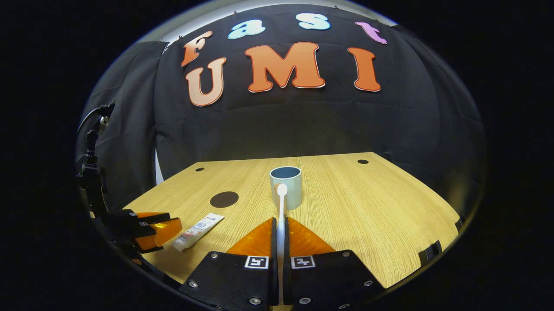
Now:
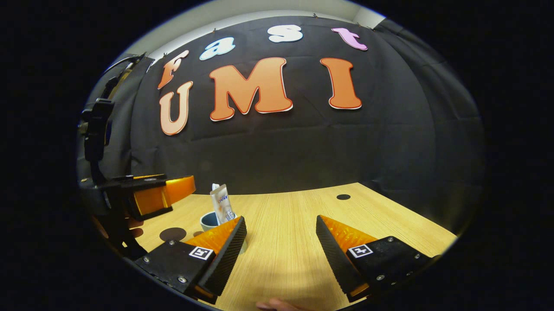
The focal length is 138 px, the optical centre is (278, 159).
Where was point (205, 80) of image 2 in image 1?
[240, 57]
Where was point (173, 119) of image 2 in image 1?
[205, 91]
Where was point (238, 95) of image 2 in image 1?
[276, 71]
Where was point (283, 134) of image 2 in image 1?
[316, 107]
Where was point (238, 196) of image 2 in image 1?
[271, 159]
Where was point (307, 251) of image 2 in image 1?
[346, 194]
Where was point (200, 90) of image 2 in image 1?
[234, 65]
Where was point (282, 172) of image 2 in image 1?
[313, 138]
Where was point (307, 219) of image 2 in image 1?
[338, 176]
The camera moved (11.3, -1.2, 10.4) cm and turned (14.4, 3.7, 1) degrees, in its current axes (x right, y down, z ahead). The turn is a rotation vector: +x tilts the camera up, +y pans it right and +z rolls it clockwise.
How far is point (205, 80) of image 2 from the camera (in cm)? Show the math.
Same point in image 1: (240, 57)
Lens distortion: too large to triangulate
Depth ~ 49.0 cm
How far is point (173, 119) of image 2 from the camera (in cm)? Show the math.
Same point in image 1: (205, 91)
Lens distortion: too large to triangulate
Depth ~ 54.6 cm
